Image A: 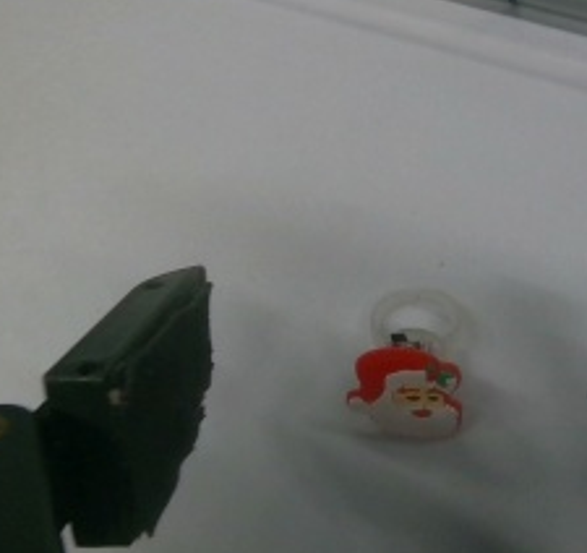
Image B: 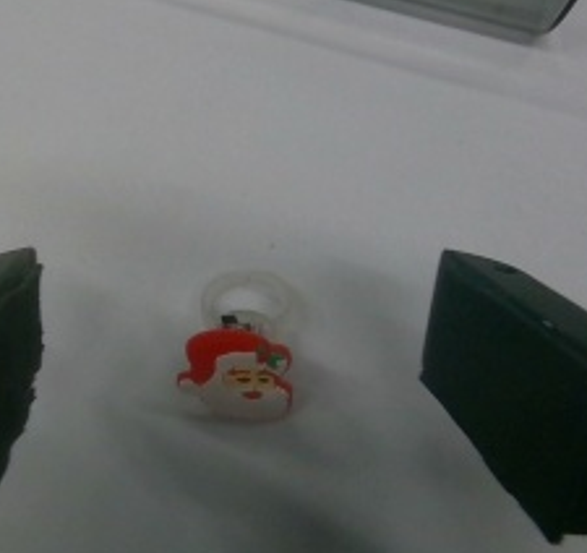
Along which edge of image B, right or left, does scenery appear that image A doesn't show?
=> right
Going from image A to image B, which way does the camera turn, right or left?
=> right
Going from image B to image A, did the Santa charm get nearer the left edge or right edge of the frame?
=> right edge
